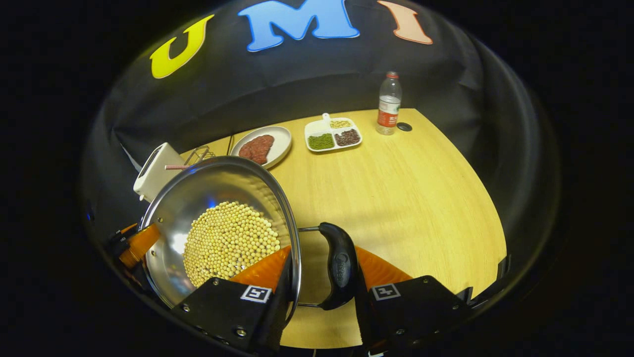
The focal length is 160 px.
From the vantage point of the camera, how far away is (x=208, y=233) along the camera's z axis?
19.3 cm

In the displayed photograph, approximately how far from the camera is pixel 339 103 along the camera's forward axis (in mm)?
503

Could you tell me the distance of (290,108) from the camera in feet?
1.680

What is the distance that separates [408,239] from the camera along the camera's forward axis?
0.255 meters

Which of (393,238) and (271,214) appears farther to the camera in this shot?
(393,238)

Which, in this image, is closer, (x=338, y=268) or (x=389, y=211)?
(x=338, y=268)

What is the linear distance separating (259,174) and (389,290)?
0.152 metres

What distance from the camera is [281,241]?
171 millimetres

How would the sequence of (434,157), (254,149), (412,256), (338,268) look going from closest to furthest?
(338,268) < (412,256) < (434,157) < (254,149)

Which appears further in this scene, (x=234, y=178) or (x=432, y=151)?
(x=432, y=151)

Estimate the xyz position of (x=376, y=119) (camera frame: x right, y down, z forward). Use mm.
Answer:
(216, -293, 485)

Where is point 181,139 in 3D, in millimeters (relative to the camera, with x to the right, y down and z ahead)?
(-639, -295, 547)

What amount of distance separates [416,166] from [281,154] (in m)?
0.350

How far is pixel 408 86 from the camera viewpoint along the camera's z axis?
408 mm

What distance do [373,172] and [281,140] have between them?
0.991 ft

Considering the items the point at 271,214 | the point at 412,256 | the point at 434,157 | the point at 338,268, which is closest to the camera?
the point at 338,268

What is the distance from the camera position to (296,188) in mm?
376

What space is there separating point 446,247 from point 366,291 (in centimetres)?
28.1

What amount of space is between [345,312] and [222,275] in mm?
205

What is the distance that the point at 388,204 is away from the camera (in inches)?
12.10

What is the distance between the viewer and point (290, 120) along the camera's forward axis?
0.562 metres

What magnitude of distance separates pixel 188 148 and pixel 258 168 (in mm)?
749

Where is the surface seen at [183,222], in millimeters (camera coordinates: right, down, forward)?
(-214, 54, 200)
